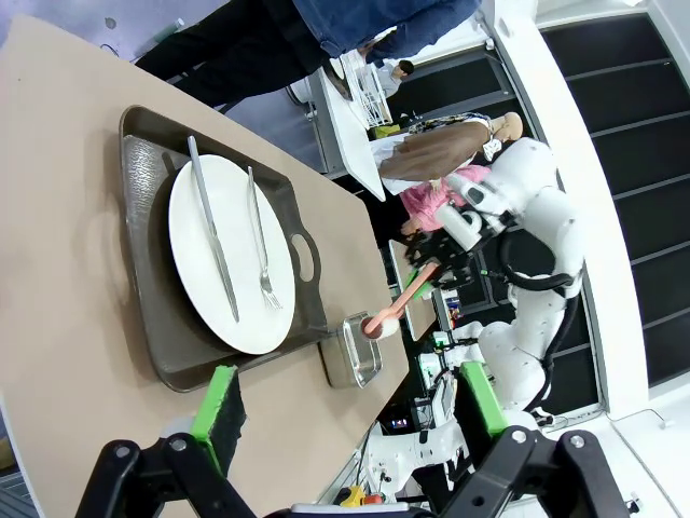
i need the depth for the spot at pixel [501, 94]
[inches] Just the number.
174.4
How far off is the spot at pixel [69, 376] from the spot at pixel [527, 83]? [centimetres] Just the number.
523.8
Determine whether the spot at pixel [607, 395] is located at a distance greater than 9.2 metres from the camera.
no
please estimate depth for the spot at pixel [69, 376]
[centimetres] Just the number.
23.6
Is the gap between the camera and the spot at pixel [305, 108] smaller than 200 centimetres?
no
